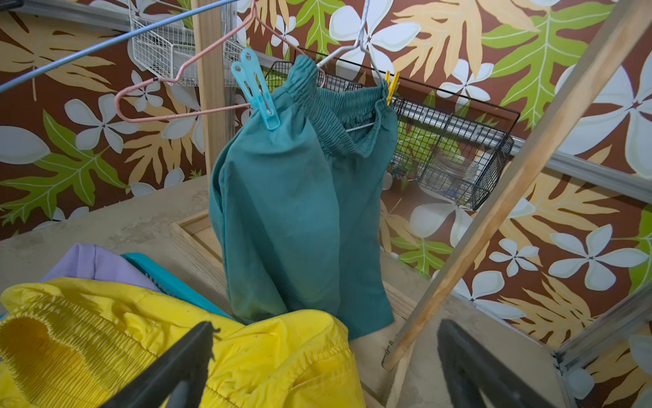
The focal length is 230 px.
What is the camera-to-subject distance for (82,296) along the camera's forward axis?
27.5 cm

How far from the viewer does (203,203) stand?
707 millimetres

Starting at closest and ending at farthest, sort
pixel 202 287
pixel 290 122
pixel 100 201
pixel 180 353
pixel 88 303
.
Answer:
pixel 180 353
pixel 290 122
pixel 88 303
pixel 202 287
pixel 100 201

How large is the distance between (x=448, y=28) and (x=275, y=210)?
1.736 feet

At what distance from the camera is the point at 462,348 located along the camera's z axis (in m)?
0.079

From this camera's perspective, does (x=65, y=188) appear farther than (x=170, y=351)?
Yes

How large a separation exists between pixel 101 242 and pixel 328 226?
1.894 feet

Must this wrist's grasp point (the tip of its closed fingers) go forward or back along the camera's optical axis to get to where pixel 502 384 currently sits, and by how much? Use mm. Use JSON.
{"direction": "back", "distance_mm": 32}

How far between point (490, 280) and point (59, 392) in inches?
31.77

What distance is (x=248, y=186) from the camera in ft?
0.631

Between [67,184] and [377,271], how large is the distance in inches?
30.91

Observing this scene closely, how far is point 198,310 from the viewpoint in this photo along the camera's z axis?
32.9 cm

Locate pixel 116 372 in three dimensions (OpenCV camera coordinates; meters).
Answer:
(-0.216, 0.163, 0.237)

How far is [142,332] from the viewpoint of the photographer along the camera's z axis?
27.9cm

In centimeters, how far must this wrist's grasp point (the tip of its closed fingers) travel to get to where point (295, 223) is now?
14.2

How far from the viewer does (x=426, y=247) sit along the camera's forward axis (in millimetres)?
671

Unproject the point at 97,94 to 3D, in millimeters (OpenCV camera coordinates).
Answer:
(-543, -242, 545)

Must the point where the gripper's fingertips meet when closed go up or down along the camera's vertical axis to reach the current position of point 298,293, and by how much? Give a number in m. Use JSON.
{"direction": "down", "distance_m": 0.061}

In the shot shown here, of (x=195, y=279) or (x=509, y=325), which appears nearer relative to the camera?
(x=195, y=279)

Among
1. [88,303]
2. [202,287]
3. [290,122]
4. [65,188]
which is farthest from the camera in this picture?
[65,188]

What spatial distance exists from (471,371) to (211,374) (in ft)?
0.950

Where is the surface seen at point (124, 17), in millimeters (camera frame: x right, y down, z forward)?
(-451, -390, 514)

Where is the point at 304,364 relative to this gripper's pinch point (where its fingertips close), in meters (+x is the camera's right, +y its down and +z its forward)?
(-0.022, 0.113, 0.153)

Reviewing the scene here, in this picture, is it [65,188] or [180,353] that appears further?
[65,188]

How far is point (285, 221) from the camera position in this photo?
222 mm

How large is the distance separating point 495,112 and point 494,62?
0.294 ft

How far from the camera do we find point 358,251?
0.506 meters
